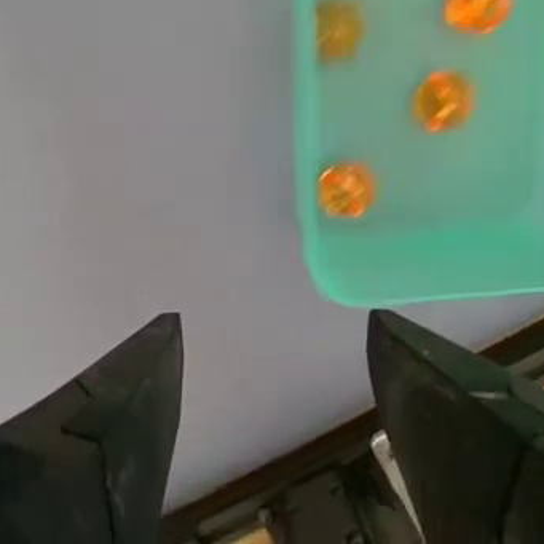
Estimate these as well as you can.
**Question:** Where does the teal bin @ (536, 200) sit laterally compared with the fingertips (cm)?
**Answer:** 12.5 cm to the right or so.

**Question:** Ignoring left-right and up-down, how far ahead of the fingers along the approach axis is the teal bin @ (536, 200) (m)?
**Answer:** 0.123 m in the pointing direction.

